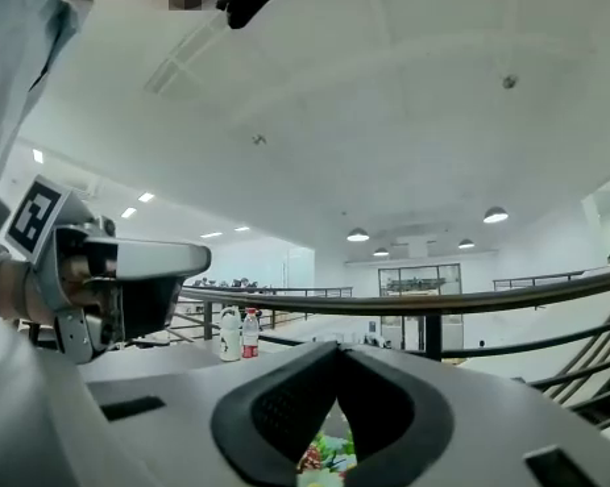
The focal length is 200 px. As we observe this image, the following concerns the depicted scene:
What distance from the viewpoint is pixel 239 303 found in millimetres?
1167

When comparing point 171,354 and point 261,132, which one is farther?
point 261,132

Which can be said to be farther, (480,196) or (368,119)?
(480,196)

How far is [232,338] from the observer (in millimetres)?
780

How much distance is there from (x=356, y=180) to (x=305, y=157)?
1378mm

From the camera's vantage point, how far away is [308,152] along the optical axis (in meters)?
3.672

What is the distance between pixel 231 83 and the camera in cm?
226.5

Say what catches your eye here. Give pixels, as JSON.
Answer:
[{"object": "flower", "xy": [319, 483]}]

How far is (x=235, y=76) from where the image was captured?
2.163 meters

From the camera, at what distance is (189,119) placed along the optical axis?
103.91 inches

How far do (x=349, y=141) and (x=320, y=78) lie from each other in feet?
4.391

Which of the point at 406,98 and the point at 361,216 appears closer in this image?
the point at 406,98

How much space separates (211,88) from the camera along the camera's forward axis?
7.601ft

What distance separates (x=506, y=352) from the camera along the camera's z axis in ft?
1.535

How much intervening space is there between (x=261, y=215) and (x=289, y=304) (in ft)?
11.864

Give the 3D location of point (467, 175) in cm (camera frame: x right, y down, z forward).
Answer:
(366.5, -160.0, 351.5)

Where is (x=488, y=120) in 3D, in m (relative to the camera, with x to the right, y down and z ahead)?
(2.938, -2.097, 2.122)

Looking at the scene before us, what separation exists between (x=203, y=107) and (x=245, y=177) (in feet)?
4.806
